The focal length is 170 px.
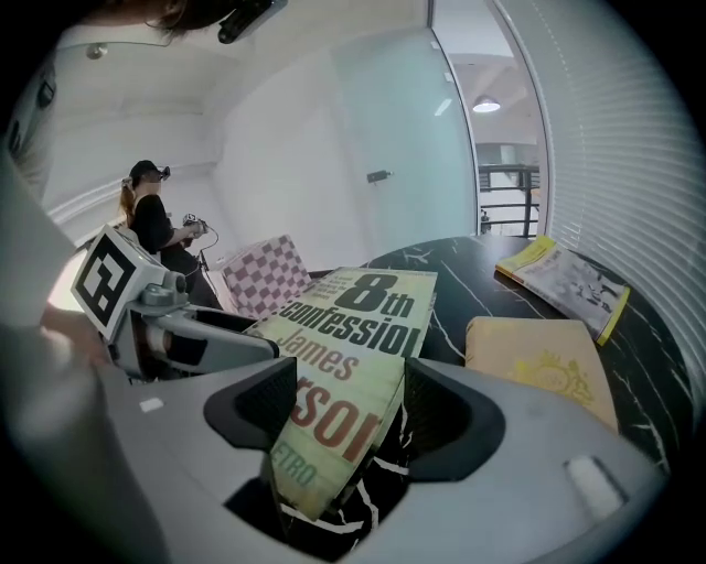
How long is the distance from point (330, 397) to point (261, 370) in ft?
0.141

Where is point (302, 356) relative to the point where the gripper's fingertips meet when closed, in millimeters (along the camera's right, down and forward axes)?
(-28, 3, 2)

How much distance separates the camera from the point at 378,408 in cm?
7.4

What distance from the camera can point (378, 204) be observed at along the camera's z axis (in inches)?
57.53

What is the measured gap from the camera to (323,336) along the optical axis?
11.9cm

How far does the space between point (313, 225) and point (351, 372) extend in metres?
1.875

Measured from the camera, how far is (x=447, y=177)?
118.0 cm

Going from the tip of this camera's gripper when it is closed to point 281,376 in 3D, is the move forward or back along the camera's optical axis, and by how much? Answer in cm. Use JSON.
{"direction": "back", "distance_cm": 3.4}

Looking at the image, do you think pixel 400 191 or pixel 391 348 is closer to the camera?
pixel 391 348

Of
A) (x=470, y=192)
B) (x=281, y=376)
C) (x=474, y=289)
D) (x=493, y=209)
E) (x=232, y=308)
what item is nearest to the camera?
(x=281, y=376)

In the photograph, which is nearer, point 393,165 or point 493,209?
point 393,165

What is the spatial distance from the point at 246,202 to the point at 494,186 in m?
2.995

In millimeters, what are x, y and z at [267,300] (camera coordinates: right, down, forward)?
(-625, 162, 1134)

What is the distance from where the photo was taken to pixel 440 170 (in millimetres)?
1163

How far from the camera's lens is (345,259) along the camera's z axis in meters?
1.917

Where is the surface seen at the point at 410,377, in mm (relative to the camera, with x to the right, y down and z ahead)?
(30, 51, 76)

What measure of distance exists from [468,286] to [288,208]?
77.01 inches

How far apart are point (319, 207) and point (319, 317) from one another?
175.3 centimetres

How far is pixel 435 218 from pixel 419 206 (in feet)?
0.604

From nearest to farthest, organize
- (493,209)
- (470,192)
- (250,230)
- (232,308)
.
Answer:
(232,308) < (470,192) < (493,209) < (250,230)

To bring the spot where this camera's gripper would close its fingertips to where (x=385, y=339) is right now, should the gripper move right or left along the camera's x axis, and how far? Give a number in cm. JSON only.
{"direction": "right", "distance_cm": 2.9}

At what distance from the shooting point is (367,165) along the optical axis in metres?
1.305

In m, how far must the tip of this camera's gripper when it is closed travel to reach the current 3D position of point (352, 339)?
0.013

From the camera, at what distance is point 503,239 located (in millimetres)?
410

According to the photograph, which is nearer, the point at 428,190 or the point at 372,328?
the point at 372,328

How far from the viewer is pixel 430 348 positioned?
215 mm

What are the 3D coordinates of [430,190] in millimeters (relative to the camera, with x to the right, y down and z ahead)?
(678, -769, 1270)
